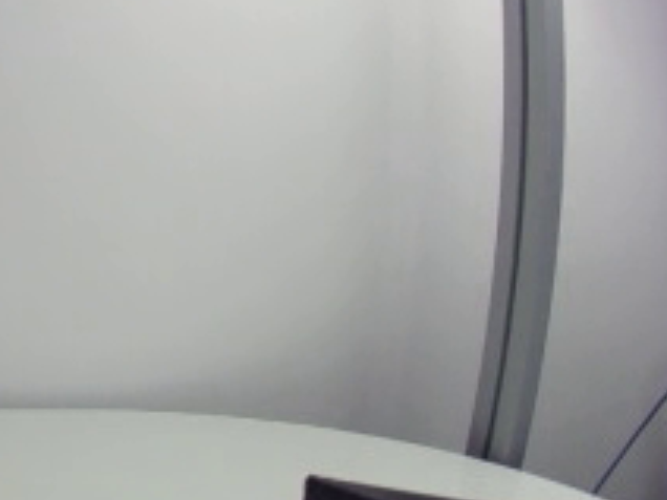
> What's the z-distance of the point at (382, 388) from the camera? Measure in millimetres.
Approximately 945 mm.
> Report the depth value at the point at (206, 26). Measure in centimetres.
Looks like 77.5 cm.
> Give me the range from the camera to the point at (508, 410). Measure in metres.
Close to 0.731 m.
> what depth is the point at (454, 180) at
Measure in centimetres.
Roughly 96.5 cm.
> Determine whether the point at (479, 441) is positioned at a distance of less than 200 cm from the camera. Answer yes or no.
Yes
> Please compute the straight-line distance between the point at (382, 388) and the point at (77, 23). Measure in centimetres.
I get 59.0 cm.
